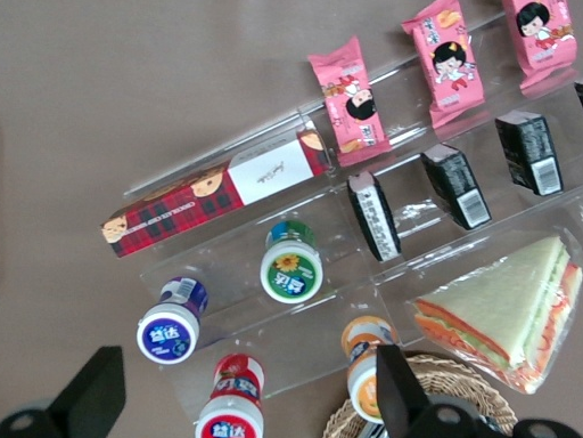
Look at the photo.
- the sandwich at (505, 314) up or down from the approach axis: down
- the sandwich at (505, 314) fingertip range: 10.1 inches
